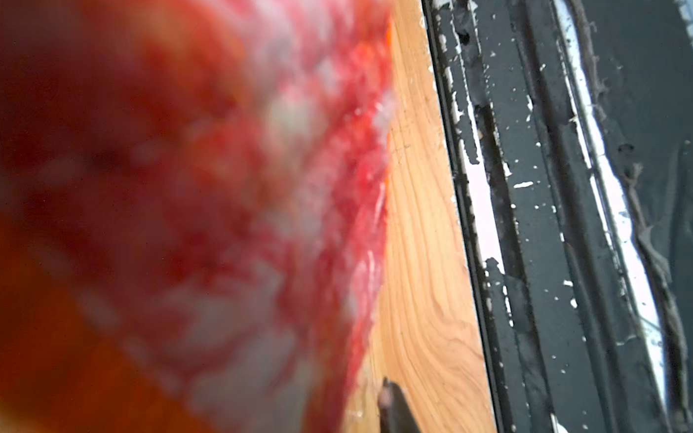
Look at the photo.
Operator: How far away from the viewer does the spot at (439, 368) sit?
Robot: From the viewpoint of this photo, the spot at (439, 368) is 16.4 cm away.
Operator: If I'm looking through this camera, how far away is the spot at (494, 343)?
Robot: The spot at (494, 343) lies at roughly 16.5 cm from the camera.
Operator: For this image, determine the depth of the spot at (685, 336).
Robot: From where the picture was taken, the spot at (685, 336) is about 15.4 cm away.
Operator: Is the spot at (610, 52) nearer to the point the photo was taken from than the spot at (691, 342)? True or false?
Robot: False.
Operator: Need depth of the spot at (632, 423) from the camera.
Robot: The depth at the spot at (632, 423) is 15.1 cm.
